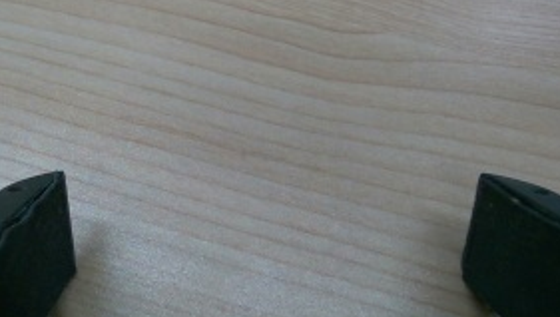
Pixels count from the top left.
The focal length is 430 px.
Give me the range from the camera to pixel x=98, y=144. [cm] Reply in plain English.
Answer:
It's 11 cm away.
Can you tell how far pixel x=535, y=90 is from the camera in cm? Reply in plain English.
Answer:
I'd estimate 13 cm.
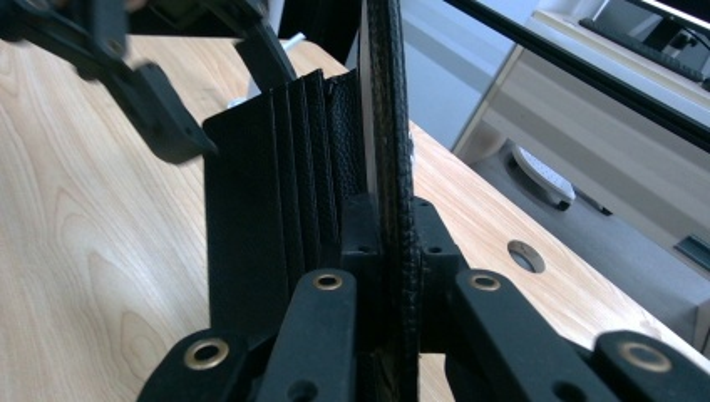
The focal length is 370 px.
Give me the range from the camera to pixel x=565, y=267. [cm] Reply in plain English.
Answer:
It's 44 cm away.
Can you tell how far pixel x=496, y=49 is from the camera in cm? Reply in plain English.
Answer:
I'd estimate 132 cm.
